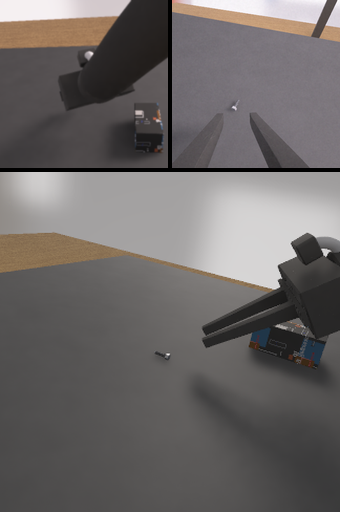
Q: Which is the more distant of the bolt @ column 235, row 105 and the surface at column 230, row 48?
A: The surface at column 230, row 48
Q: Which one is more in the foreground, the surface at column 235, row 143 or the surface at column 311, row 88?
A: The surface at column 235, row 143
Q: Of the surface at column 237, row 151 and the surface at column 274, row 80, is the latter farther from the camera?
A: Yes
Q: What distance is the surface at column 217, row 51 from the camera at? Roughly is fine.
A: Roughly 35 centimeters
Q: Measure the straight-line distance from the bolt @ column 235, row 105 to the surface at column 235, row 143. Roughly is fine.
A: Roughly 6 centimeters
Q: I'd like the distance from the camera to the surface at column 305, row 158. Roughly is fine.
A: Roughly 16 centimeters
